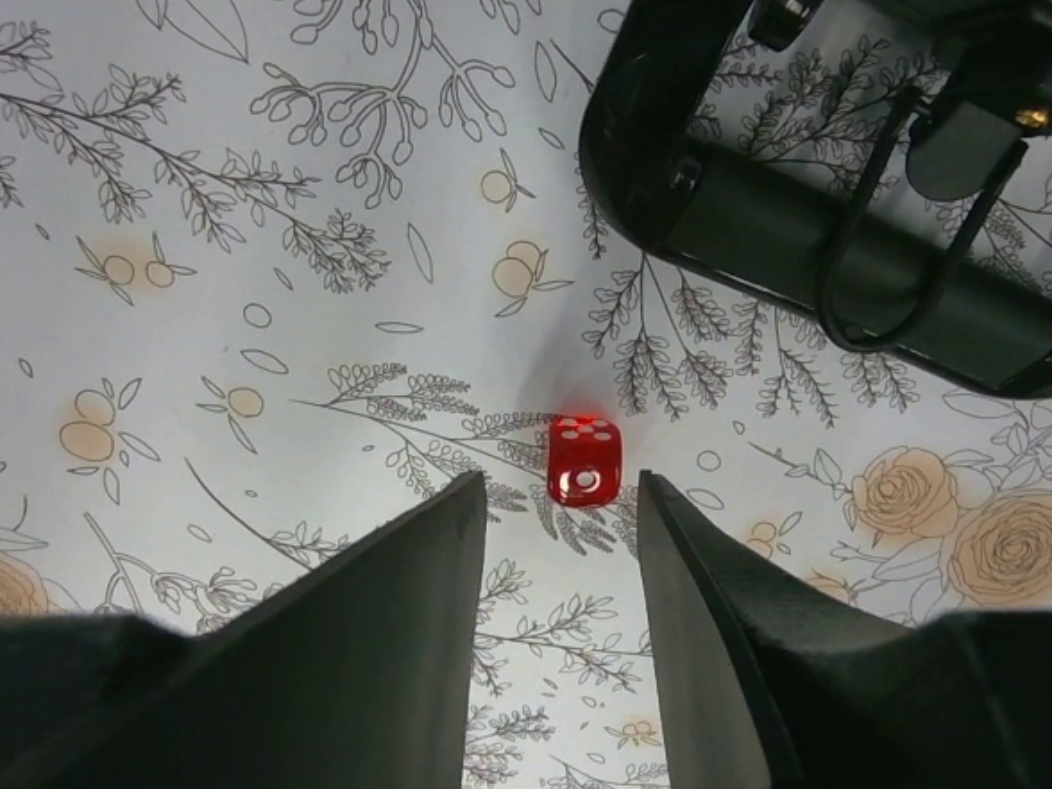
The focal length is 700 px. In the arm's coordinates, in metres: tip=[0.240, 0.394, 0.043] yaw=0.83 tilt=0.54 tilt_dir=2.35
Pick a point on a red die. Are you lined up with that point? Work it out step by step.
Red die: pixel (585, 458)
Going straight down, the gripper lands at: (557, 461)
Offset right in the image ≈ 0.006 m
Offset up in the image ≈ 0.002 m
Image right, in the arm's axes = (cos(yaw), sin(yaw)) = (cos(0.83), sin(0.83)) = (0.675, 0.738)
Image up, in the arm's axes = (-sin(yaw), cos(yaw)) = (-0.738, 0.675)
Move = offset right × image right + offset up × image up = 0.006 × (0.675, 0.738) + 0.002 × (-0.738, 0.675) = (0.003, 0.006) m
Target = tip + move = (0.240, 0.394) + (0.003, 0.006) = (0.243, 0.400) m
Distance to move = √(0.003² + 0.006²) = 0.007 m
Lined up (within 0.02 m)? 0.007 < 0.02, so yes
